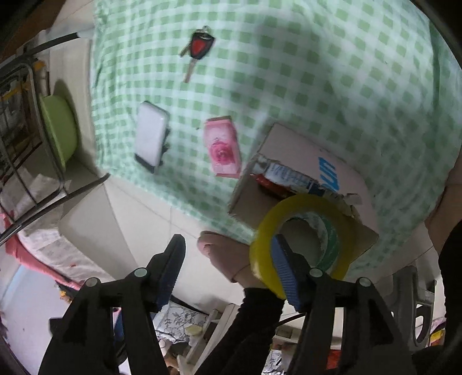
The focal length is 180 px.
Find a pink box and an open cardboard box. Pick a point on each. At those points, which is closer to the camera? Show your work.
Pink box: at (222, 147), depth ≈ 24.2 cm
Open cardboard box: at (300, 150), depth ≈ 16.7 cm
Depths: 16.7 < 24.2
Closer to the camera: open cardboard box
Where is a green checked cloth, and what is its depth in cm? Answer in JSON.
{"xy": [332, 72], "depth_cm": 13.1}
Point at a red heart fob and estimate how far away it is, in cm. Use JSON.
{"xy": [199, 46], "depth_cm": 16.6}
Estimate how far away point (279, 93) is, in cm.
17.5
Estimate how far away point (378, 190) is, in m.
0.18
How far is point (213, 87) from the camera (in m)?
0.20
